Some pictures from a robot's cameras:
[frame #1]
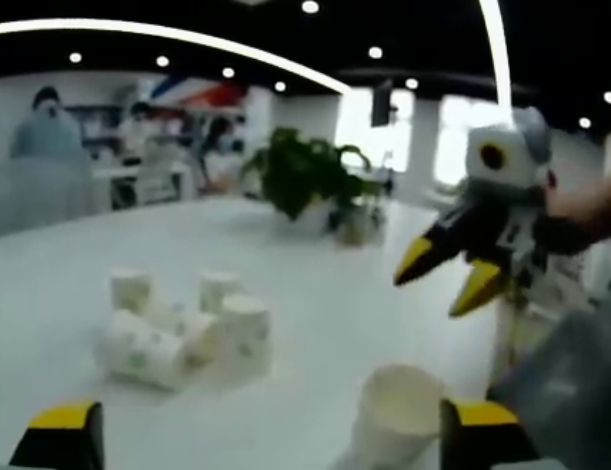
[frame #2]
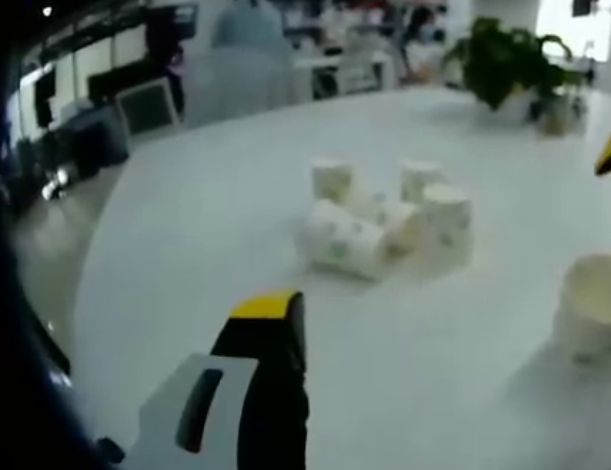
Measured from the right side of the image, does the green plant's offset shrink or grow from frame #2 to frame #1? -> grow
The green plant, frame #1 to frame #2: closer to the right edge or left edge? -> right edge
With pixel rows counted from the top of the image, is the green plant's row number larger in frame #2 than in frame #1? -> no
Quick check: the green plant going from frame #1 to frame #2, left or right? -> right
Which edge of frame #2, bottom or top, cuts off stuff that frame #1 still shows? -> top
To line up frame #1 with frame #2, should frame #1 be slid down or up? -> up
